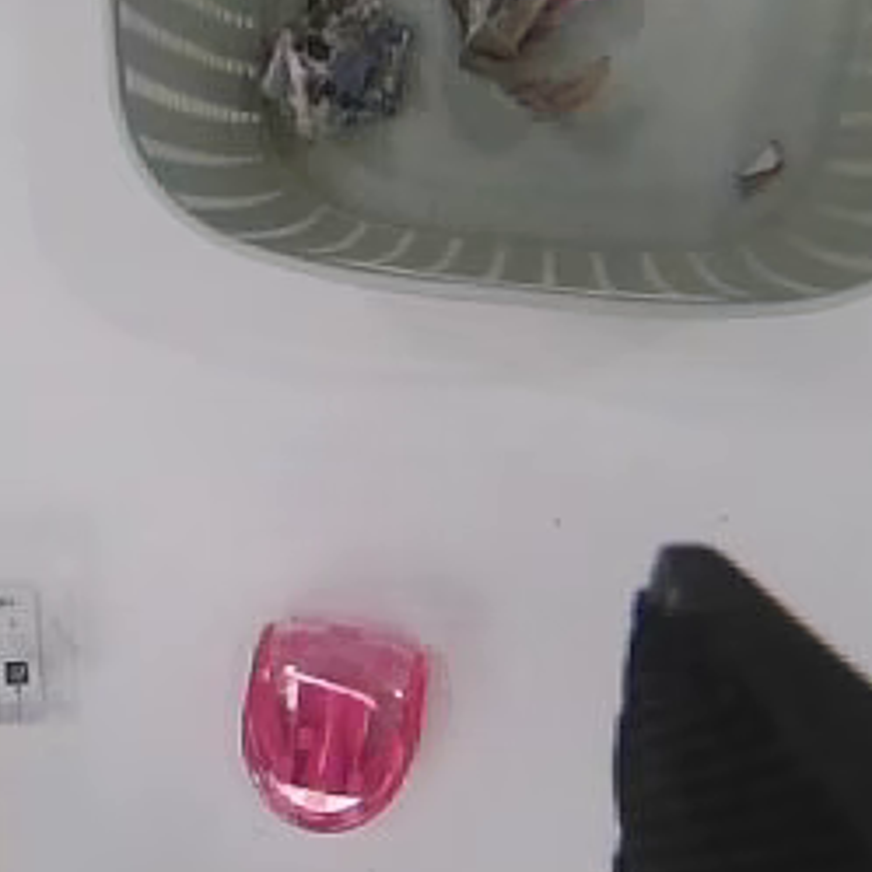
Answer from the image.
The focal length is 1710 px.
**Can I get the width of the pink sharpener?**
roughly 36 millimeters

